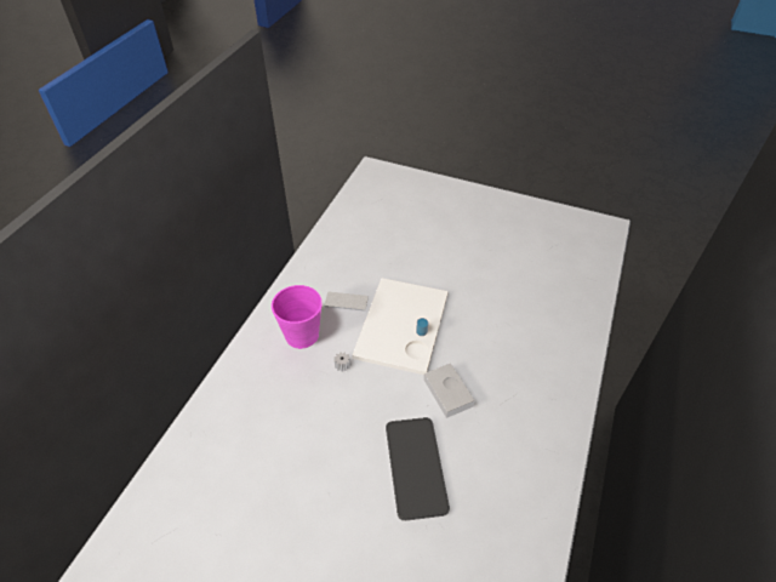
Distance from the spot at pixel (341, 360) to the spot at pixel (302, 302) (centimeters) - 12.8 centimeters
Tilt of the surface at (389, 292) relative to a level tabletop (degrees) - 0 deg
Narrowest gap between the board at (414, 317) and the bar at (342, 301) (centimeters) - 0.9 centimeters
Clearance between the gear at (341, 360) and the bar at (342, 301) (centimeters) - 11.0 centimeters
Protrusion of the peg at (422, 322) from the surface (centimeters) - 2.6 centimeters
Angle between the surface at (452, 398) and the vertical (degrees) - 90 deg
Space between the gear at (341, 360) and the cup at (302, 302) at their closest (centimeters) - 5.1 centimeters
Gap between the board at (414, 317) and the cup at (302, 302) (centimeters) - 6.9 centimeters
